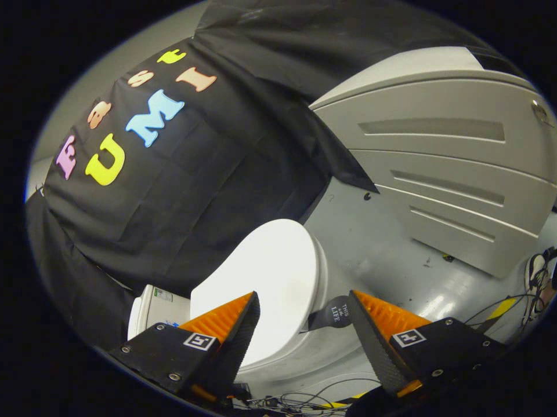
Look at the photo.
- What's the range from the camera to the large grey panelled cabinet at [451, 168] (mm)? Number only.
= 154
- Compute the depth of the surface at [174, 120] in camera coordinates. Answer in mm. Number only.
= 886
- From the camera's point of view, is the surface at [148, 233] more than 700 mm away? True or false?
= true
